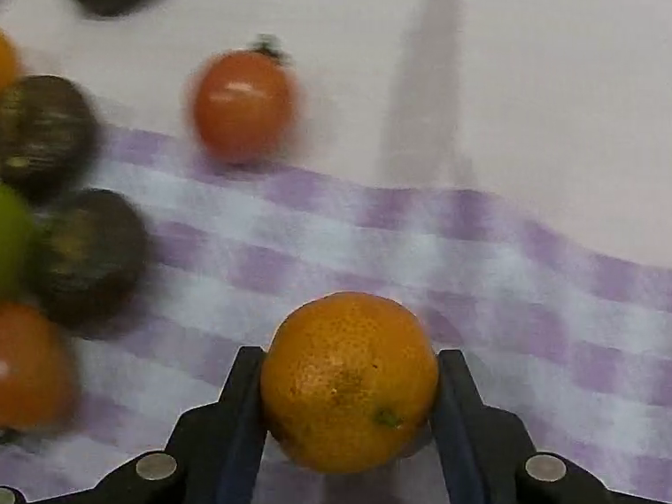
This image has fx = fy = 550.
If the image is covered over from the bottom upward, is the red tomato @ (19, 365) hidden before the dark round fruits?
=> yes
Pushing it away from the image centre, which direction does the dark round fruits go: right or left?
=> left
Rotate the picture 90 degrees clockwise. Does the mandarin @ (351, 383) end up below or above the dark round fruits?
=> below
Suppose the image were accidentally flipped horizontally. Would the red tomato @ (19, 365) then show up to the right or left of the mandarin @ (351, 383)?
=> right
If the robot collected items in top-down order as shown in the photo, which of the dark round fruits or the red tomato @ (19, 365) would be collected later?
=> the red tomato
With 12 o'clock as straight ahead, which is closer to the direction of the red tomato @ (19, 365) for a viewer at the camera looking where it looks: 9 o'clock or 3 o'clock?
=> 9 o'clock
